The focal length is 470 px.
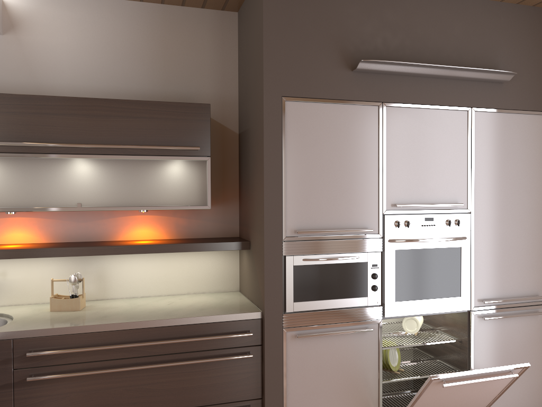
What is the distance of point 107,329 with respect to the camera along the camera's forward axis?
7.51 feet

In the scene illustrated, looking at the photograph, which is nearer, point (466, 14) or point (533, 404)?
point (466, 14)

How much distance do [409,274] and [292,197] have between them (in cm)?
84

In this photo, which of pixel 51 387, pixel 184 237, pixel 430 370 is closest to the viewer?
pixel 51 387

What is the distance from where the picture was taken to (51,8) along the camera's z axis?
2.70 metres

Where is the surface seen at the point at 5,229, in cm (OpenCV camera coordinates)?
(-150, 15, 265)

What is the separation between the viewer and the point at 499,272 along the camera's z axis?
2.91m

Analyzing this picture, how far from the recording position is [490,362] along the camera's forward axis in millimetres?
2899

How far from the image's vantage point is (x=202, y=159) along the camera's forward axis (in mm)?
2652

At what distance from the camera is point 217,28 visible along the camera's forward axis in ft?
9.76

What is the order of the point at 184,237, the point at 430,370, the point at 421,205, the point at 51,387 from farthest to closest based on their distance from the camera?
the point at 430,370
the point at 184,237
the point at 421,205
the point at 51,387

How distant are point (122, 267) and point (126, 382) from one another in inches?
29.3

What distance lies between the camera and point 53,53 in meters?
2.71

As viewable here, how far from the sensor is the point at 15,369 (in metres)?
2.18

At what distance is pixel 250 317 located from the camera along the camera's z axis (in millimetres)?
2491

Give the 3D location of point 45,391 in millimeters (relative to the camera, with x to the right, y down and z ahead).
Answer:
(-1062, 887, 2214)

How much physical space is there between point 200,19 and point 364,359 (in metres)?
2.27

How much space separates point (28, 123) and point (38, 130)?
57 millimetres

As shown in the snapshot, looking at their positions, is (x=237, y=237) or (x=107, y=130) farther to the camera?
(x=237, y=237)

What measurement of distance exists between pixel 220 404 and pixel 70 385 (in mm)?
751

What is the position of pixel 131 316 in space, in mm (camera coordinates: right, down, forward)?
(-720, 583, 2423)

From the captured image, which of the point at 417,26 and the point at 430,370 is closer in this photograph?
the point at 417,26

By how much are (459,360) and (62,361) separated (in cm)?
229
